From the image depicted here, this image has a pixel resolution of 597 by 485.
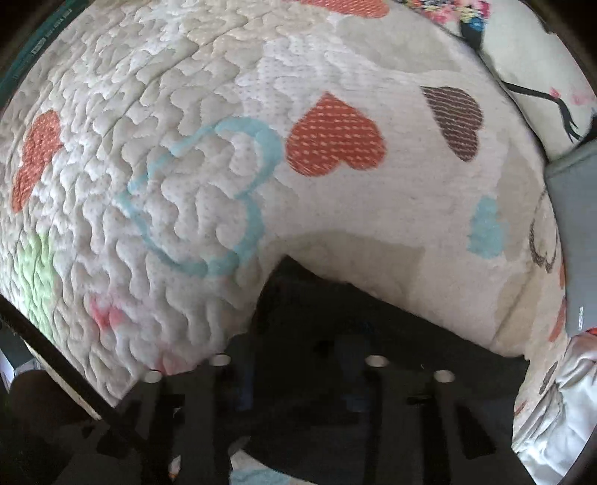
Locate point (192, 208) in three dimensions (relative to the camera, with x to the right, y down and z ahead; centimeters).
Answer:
(-5.4, -2.6, 11.0)

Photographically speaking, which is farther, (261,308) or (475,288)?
(475,288)

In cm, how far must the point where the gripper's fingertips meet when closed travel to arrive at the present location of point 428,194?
11.7

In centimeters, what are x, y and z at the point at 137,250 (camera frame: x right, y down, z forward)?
(-8.6, -0.3, 10.4)

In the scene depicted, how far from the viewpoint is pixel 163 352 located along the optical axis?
10.5cm

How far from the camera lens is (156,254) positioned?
106 millimetres

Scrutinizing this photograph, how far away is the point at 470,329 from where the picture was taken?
0.447ft

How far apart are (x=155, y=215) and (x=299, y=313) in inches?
3.64

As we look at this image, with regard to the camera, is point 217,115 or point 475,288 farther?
point 475,288

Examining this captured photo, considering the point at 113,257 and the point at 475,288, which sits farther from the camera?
the point at 475,288

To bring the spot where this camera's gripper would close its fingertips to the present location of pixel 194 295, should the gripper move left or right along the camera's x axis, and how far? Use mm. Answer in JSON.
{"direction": "left", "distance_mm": 53}

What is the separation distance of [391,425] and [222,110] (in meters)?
0.162

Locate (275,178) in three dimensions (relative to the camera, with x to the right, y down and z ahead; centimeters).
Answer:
(-1.0, -4.2, 11.7)

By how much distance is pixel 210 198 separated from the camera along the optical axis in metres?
0.112

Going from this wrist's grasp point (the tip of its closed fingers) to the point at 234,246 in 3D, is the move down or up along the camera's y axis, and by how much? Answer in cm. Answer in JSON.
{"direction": "up", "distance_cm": 4.2}

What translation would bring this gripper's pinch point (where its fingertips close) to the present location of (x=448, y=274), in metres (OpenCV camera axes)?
(0.105, -0.024, 0.004)

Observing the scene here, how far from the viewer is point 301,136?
11.8 cm

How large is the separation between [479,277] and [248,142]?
188mm

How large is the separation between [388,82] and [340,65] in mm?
38

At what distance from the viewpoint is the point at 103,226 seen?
99 millimetres

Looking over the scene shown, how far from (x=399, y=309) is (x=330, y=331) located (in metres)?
0.047

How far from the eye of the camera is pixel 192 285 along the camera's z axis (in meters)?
0.110

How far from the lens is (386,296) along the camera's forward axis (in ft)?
0.420

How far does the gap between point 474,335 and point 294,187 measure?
17.8 centimetres

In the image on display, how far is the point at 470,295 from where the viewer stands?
5.33 inches
